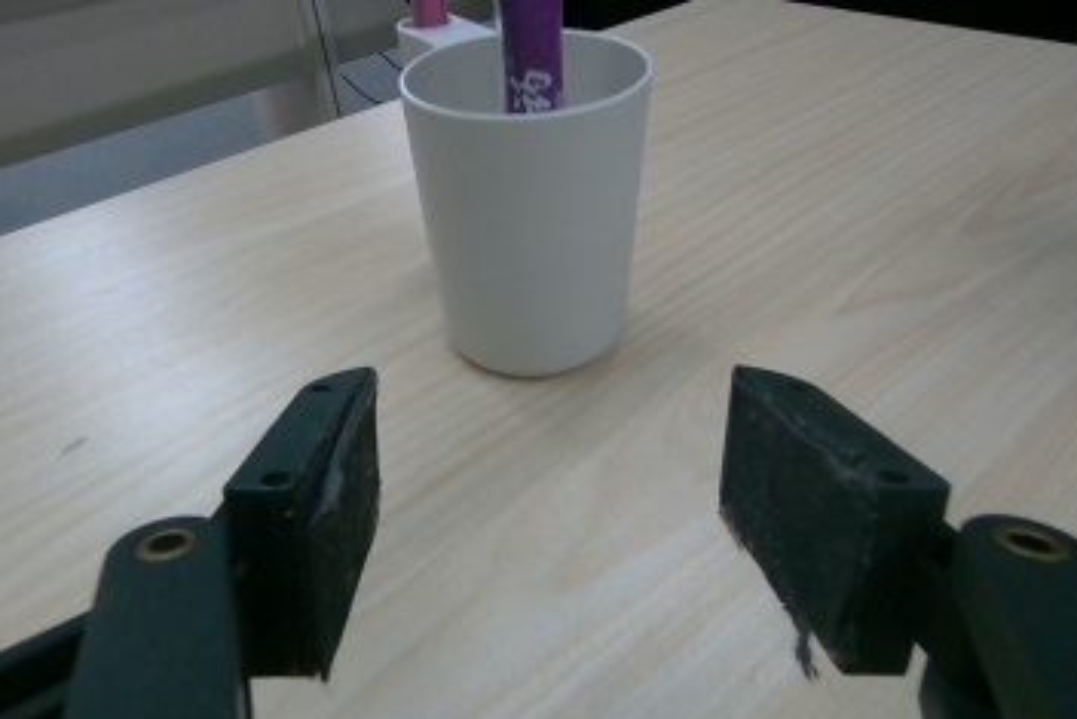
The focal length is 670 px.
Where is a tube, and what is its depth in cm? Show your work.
Location: (530, 53)
Edges: (504, 57), (562, 55)
Span in pixels = √((562 − 504)² + (57 − 55)²) = 58 px
Actual span ≈ 1.6 cm
Depth = focal length × actual span ÷ span in pixels = 670 × 1.6 ÷ 58 = 18.5 cm
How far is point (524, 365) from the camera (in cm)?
22.9
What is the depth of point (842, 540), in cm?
7.4
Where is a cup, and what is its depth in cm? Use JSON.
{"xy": [527, 200], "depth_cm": 18.4}
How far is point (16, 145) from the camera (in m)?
1.28
